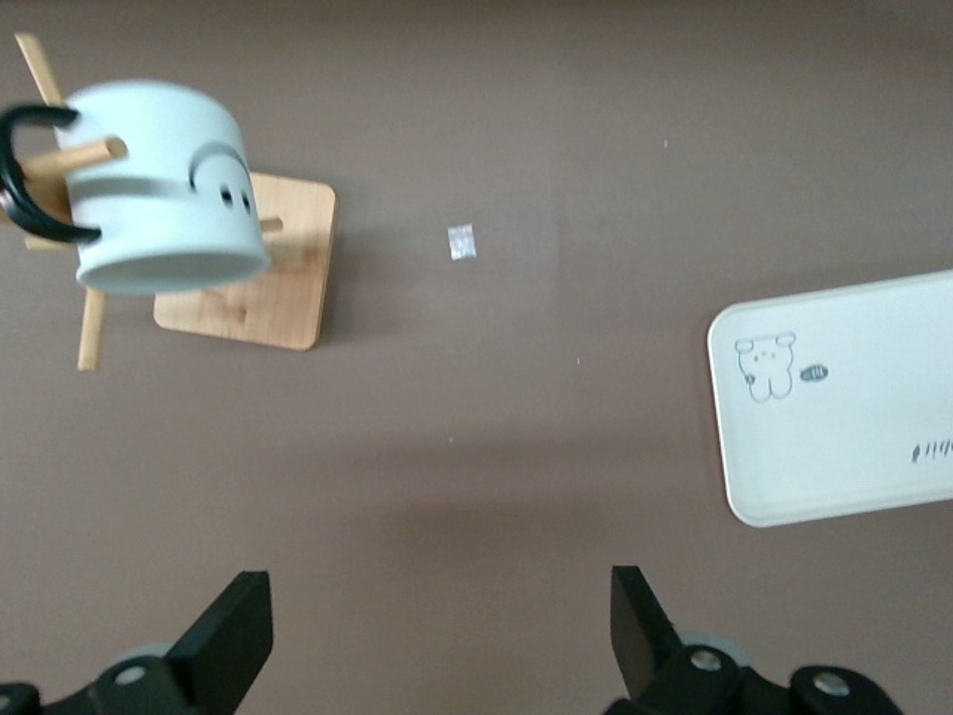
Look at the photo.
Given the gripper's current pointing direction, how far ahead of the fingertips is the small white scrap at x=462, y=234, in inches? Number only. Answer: 16.2
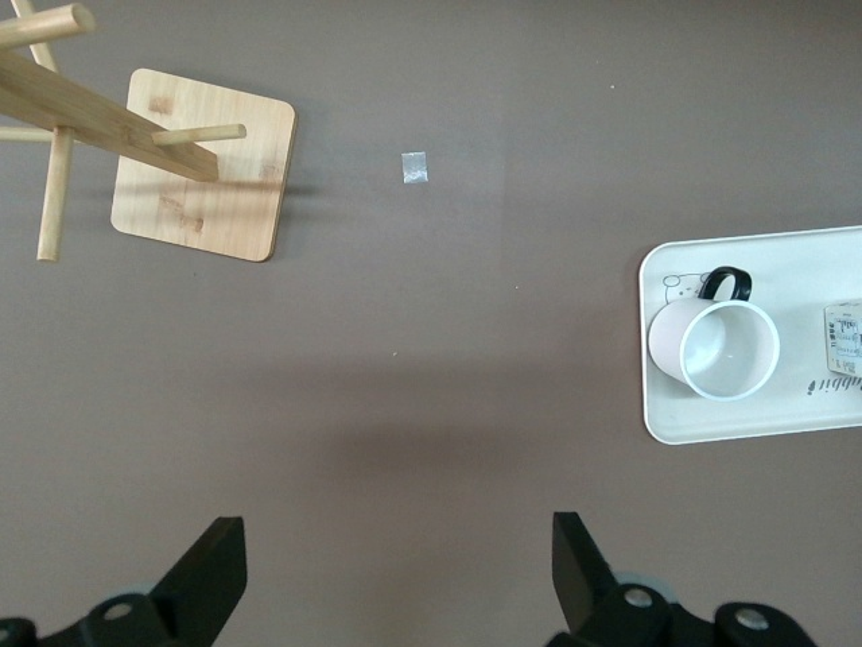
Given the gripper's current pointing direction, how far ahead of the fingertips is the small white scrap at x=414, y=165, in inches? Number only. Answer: 15.2
